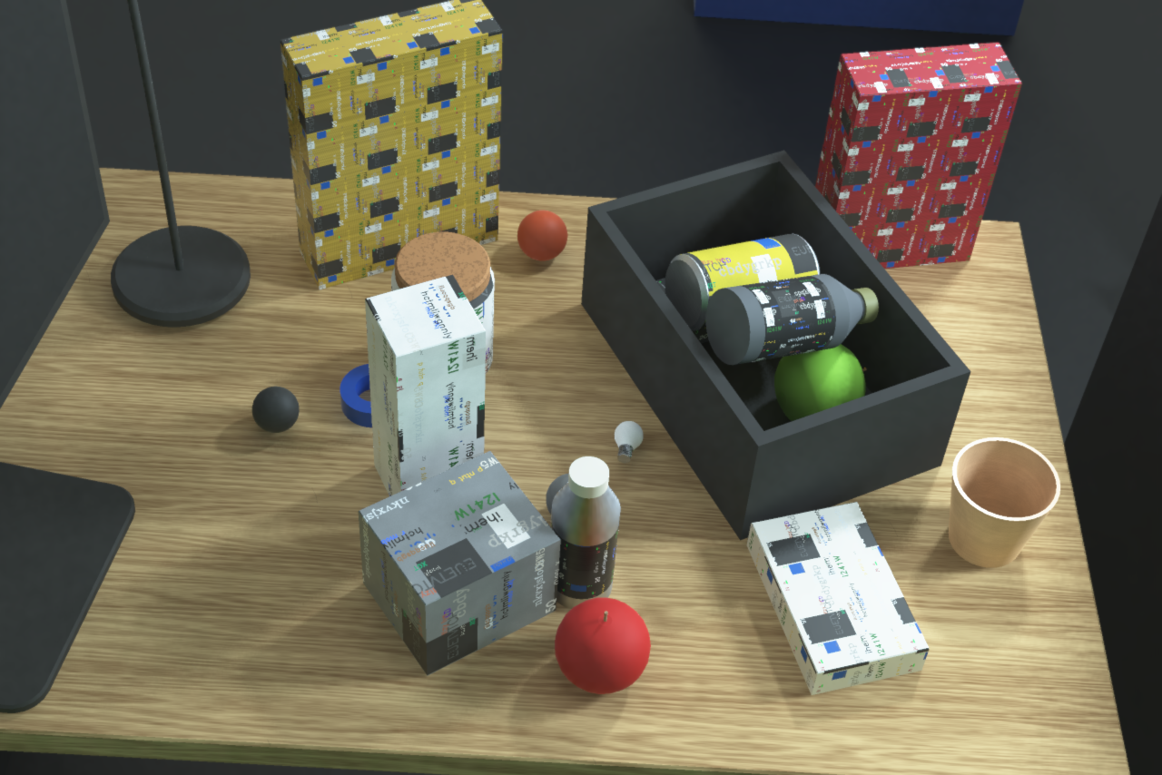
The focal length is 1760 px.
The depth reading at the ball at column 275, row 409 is 1.48 m.
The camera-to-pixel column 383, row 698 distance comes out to 1.33 m.
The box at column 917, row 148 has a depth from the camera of 1.57 m.
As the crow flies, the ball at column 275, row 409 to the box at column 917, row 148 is 0.61 m.
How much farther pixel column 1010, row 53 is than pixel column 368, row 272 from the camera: 1.58 m.
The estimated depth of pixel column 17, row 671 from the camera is 1.32 m.
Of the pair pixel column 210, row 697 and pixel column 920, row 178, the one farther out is pixel column 920, row 178.
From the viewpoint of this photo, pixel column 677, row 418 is 1.50 m away.
